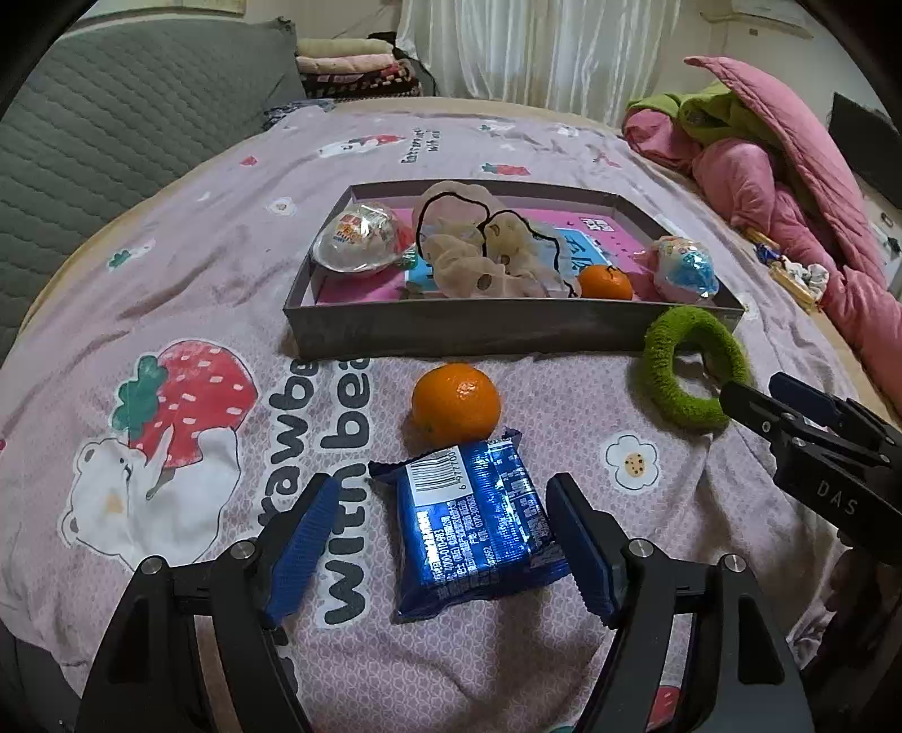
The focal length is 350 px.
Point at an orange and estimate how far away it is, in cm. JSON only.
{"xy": [455, 403], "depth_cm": 13.8}
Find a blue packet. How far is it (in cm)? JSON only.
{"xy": [477, 535], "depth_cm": 10.9}
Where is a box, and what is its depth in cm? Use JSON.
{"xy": [424, 327], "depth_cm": 17.3}
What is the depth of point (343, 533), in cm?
12.5
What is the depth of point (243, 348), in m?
0.179
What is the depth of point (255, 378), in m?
0.165
